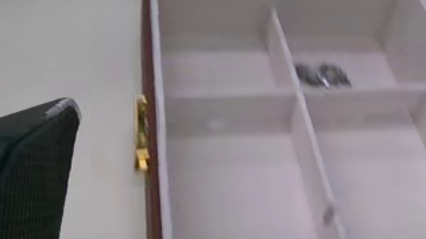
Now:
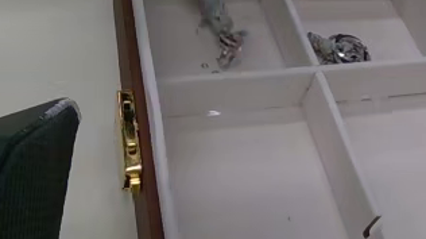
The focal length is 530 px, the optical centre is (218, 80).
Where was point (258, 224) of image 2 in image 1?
[241, 211]
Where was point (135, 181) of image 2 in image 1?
[143, 165]
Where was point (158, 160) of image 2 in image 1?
[160, 156]
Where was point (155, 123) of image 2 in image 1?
[160, 127]
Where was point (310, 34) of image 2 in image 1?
[300, 63]
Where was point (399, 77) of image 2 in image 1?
[369, 101]
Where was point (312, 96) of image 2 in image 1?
[294, 113]
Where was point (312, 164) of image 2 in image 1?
[290, 167]
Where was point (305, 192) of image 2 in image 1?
[282, 189]
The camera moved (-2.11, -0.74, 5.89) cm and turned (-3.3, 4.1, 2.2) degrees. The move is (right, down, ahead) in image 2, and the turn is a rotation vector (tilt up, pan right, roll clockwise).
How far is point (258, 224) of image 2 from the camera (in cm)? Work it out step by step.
Same point in image 1: (241, 211)
Lens distortion: small
Without the rotation = (241, 211) rotated by (3.3, -4.1, -2.2) degrees = (207, 179)
Disparity in x = 207 - 258 = -51 px
Pixels from centre = 207 - 218 = -11 px
Depth = (focal length * move right - pixels from centre * move ahead) / disparity = (530 * (-2.11) - (-11) * 5.89) / (-51) = (-1118.3 - (-64.79)) / (-51) = -1053.51 / (-51) = 20.7 cm
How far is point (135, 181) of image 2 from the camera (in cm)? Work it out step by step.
Same point in image 1: (143, 165)
Lens distortion: small
Without the rotation = (143, 165) rotated by (3.3, -4.1, -2.2) degrees = (107, 138)
Disparity in y = 138 - 181 = -43 px
Pixels from centre = 138 - 80 = 58 px
Depth = (focal length * move down - pixels from centre * move ahead) / disparity = (530 * (-0.74) - 58 * 5.89) / (-43) = (-392.2 - 341.62) / (-43) = -733.82 / (-43) = 17.1 cm
